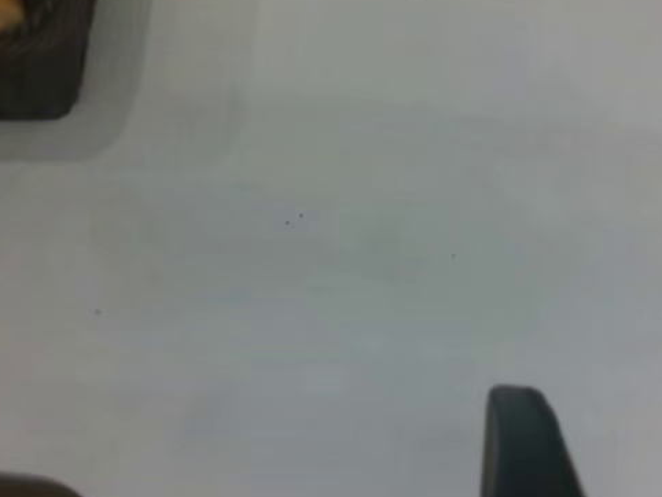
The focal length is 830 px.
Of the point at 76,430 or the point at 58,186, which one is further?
the point at 58,186

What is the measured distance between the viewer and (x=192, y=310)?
443 mm

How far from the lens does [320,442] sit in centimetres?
41.4

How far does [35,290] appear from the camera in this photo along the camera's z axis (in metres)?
0.45

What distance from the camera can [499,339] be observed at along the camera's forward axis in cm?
43.8

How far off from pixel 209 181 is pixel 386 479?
0.19 meters

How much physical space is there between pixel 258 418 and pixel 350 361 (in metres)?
0.06

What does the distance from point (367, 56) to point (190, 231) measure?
0.16m

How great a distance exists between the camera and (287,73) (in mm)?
509

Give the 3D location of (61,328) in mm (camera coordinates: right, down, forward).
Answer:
(-141, 42, 438)

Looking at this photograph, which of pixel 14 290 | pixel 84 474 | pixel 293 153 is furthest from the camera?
pixel 293 153

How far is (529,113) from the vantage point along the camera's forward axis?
49.8 cm

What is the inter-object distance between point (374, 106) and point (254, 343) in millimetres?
163

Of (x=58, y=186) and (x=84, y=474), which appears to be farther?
(x=58, y=186)

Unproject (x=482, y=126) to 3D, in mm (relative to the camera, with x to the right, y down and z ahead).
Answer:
(90, -72, 494)

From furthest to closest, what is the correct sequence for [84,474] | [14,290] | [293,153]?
[293,153], [14,290], [84,474]

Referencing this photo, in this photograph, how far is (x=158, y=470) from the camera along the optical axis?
0.41 metres

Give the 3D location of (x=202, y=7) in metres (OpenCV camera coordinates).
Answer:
(-0.081, -0.153, 0.530)

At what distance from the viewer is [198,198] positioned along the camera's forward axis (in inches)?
18.57

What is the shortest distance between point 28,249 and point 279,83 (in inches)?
6.87

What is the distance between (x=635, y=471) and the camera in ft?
1.35

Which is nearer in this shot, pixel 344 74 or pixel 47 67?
pixel 47 67

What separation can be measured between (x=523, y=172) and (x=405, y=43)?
11.3 centimetres
